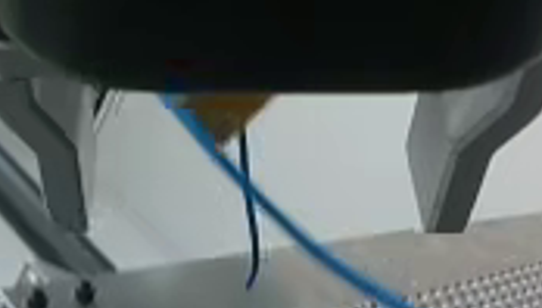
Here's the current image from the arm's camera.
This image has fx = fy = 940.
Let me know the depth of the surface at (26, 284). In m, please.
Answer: About 0.451 metres from the camera.
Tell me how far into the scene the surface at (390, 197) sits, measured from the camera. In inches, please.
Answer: About 63.5 inches.
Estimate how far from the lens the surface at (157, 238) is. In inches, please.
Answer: Around 75.7 inches.
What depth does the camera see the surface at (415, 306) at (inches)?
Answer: Around 24.0 inches.
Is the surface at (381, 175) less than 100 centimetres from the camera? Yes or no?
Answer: No
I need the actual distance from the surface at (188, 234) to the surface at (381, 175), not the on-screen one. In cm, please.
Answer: They're about 45.0 centimetres apart.
